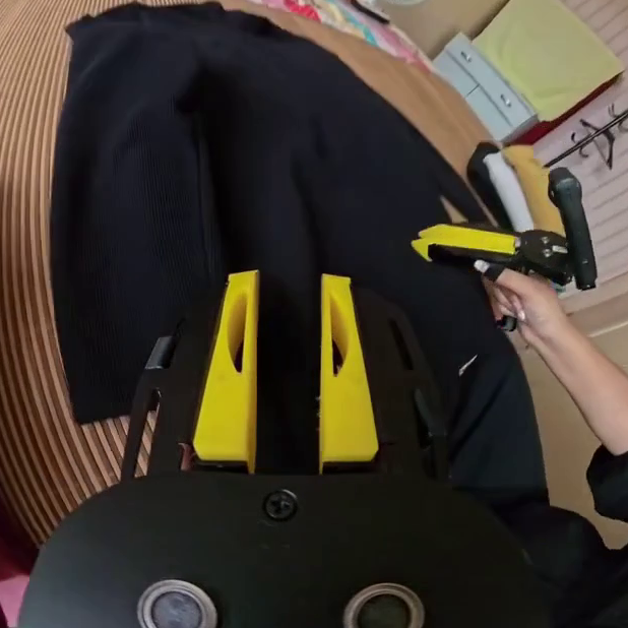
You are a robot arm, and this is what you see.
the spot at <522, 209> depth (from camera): 0.7 m
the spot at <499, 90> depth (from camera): 1.7 m
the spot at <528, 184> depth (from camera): 0.7 m
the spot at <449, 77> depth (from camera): 2.0 m
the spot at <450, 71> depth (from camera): 1.9 m
